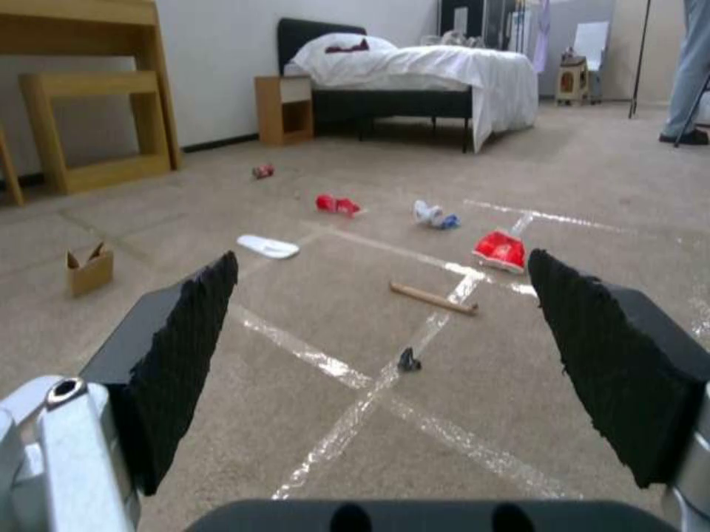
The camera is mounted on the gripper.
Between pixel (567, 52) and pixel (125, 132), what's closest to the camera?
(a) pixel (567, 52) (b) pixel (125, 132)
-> b
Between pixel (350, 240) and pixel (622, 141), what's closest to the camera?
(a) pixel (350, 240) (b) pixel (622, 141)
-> a
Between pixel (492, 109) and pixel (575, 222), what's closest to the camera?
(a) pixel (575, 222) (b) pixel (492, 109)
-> a
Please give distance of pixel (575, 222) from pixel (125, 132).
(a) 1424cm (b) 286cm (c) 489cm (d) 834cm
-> b
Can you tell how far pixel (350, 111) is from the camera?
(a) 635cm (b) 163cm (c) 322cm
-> c
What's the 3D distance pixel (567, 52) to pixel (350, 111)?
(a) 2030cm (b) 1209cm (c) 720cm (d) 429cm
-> d
